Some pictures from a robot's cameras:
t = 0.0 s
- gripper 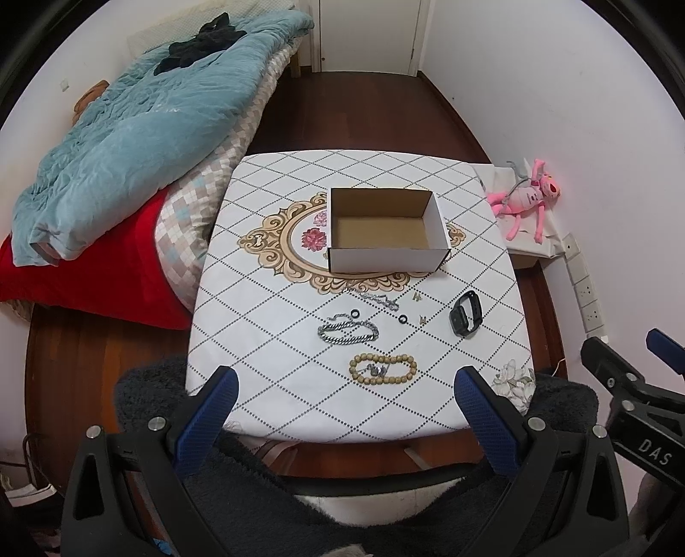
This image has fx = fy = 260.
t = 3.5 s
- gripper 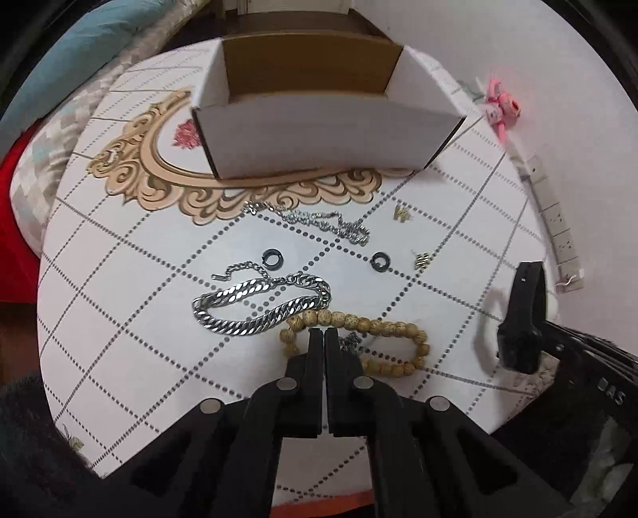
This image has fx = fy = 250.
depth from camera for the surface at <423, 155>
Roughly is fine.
I'd say 17 centimeters.

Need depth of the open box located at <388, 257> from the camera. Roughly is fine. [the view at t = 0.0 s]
37 centimeters or so.

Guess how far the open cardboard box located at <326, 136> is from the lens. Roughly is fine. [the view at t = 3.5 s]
Its depth is about 14 centimeters.

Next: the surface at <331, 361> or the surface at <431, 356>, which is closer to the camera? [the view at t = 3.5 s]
The surface at <331, 361> is closer.

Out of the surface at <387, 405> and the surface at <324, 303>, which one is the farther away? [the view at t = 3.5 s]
Farther: the surface at <324, 303>

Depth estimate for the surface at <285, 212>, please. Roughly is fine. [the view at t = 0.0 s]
Depth: 46 centimeters.

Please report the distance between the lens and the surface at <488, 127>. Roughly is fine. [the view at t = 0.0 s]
Roughly 103 centimeters from the viewpoint.

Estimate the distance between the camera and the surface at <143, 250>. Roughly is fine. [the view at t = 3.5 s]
About 14 centimeters from the camera.

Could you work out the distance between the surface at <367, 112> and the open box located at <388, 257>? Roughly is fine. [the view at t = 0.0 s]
It comes to 145 centimeters.

